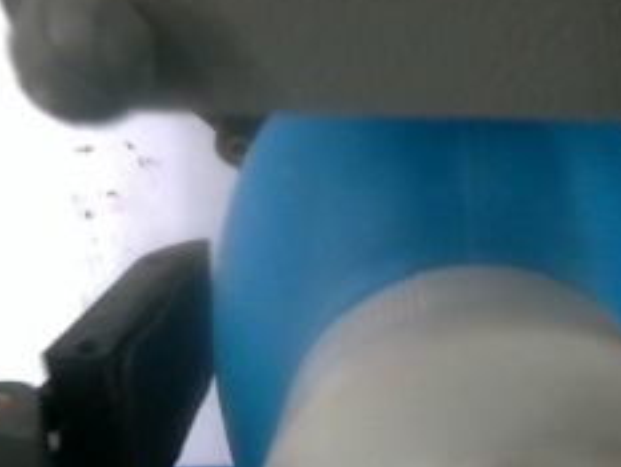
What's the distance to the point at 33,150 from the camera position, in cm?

About 29.0 centimetres from the camera.

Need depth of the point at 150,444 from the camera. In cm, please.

About 8.0 centimetres from the camera.

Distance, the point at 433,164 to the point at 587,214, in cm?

2.0 centimetres or so.

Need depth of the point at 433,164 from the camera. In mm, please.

70 millimetres.

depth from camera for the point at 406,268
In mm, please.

I'd estimate 66 millimetres.

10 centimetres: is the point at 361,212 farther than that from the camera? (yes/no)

No.

